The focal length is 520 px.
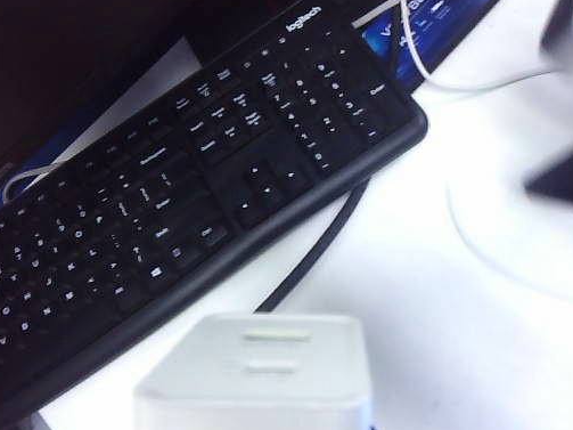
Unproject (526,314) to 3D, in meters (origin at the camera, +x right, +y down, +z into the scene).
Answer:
(0.152, 0.063, 0.318)

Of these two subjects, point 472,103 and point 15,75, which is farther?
point 472,103

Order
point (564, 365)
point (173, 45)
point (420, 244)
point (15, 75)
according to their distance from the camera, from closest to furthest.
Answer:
1. point (15, 75)
2. point (564, 365)
3. point (420, 244)
4. point (173, 45)

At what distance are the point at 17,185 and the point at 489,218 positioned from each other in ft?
1.260

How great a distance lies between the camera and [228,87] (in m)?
0.392

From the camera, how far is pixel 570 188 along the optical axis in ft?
0.869

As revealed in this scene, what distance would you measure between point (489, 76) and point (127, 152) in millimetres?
277

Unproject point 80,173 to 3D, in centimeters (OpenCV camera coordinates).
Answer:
(-15.5, -3.1, 40.5)

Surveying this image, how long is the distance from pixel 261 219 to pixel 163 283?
80 millimetres

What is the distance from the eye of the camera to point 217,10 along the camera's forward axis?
0.446m

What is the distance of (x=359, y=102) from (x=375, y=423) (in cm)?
21.3

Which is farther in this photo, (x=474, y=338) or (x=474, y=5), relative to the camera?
(x=474, y=5)

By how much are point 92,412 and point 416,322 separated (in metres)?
0.231

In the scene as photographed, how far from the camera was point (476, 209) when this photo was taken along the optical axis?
350 millimetres

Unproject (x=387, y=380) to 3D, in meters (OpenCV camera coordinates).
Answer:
(0.065, 0.106, 0.326)

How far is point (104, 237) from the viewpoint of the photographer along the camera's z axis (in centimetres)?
38.1

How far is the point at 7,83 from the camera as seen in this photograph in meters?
0.249

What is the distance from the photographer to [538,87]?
36.9 cm

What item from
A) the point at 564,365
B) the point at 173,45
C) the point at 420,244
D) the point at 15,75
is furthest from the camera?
the point at 173,45

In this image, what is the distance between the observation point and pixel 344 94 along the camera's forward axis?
0.363 meters

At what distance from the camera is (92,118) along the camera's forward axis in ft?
1.505

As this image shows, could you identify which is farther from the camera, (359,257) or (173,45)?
(173,45)

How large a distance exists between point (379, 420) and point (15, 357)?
0.252 meters
